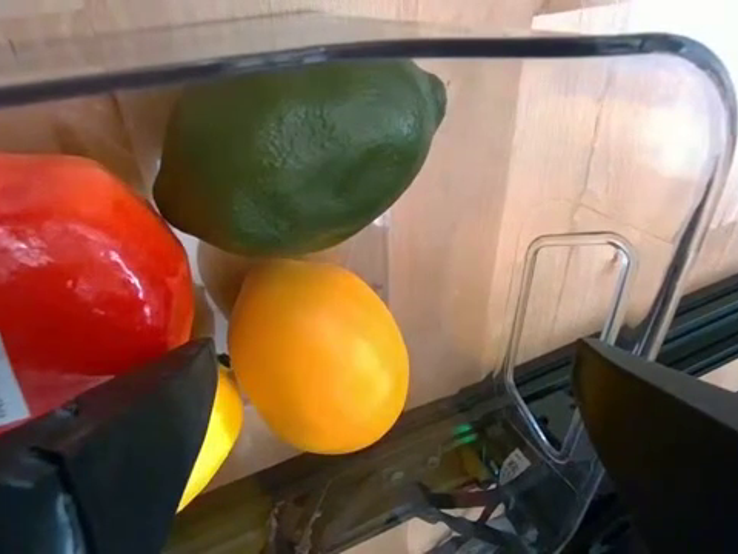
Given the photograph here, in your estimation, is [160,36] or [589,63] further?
[589,63]

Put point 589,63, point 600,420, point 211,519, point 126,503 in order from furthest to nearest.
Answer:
point 211,519 > point 589,63 > point 600,420 > point 126,503

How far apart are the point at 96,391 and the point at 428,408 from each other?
222 millimetres

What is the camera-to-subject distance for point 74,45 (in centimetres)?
12.5

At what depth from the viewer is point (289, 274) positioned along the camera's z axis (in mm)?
158

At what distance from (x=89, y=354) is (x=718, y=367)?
429 millimetres

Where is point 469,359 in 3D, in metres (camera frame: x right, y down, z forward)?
(0.054, 0.044, 0.272)

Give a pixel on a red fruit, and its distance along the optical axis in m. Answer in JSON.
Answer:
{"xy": [2, 293], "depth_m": 0.085}

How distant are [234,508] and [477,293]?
16.0cm

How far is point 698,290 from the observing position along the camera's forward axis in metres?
0.352

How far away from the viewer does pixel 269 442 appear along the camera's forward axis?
23.5 centimetres

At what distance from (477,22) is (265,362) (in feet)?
0.439

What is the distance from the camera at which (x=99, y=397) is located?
0.074 m

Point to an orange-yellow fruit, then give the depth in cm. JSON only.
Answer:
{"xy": [317, 354], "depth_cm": 15.1}

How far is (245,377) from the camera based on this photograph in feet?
0.529

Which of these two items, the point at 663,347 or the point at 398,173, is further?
the point at 663,347

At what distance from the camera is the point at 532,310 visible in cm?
27.5

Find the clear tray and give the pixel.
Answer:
(695, 93)

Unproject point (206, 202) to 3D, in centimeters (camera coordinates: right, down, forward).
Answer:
(-3.7, -1.7, 11.4)

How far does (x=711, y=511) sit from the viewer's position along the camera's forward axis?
77mm
